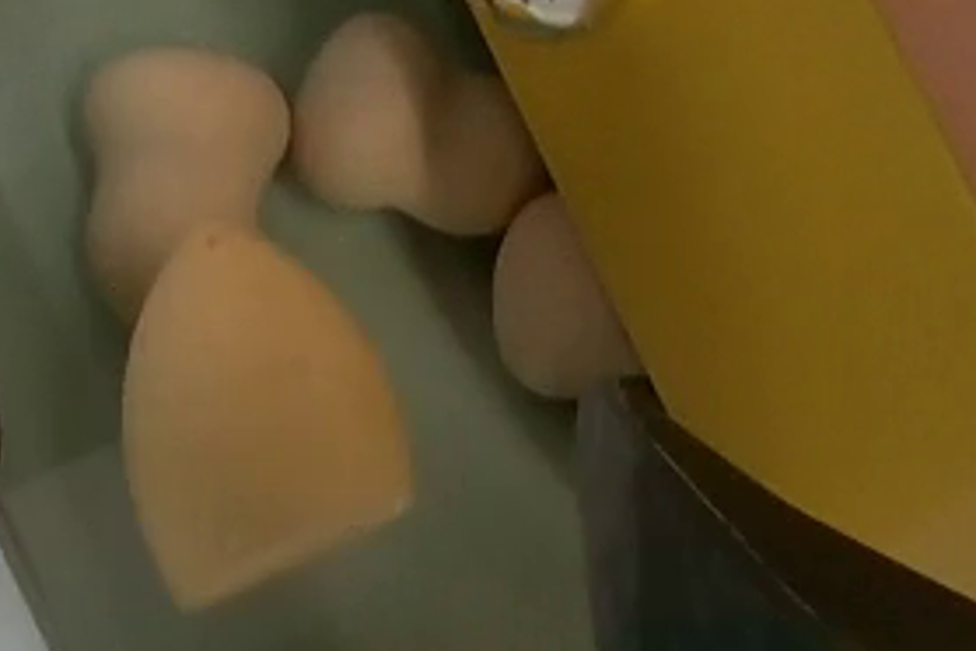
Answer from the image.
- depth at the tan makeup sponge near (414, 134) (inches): 10.1
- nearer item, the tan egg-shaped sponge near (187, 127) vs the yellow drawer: yellow drawer
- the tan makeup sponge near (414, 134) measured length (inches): 1.9
